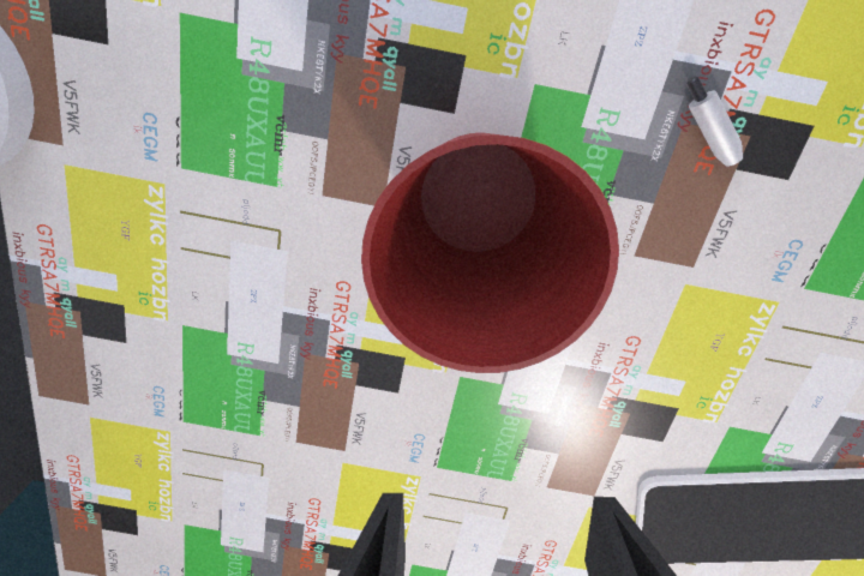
how far ahead of the gripper tips is pixel (259,459) along its axis
A. 305 mm
B. 204 mm
Answer: B.
how far ahead of the gripper tips is the plug along its axis
A. 184 mm
B. 95 mm
Answer: A.
how far ahead of the gripper tips is pixel (123,449) along its axis
A. 205 mm
B. 130 mm
Answer: A.
how far ahead of the gripper tips is the phone along its axis
A. 191 mm
B. 295 mm
C. 124 mm
Answer: A.
how far ahead of the gripper tips is the cup along its axis
A. 102 mm
B. 190 mm
Answer: B.
how far ahead of the gripper tips is pixel (433,171) along its axis
A. 420 mm
B. 194 mm
Answer: B.
Relative to where the hand is now, is the phone left or right?
A. right
B. left
Answer: A.
To aim the TCP right at the plug, is that up or down in the image?
A. down
B. up
Answer: B.
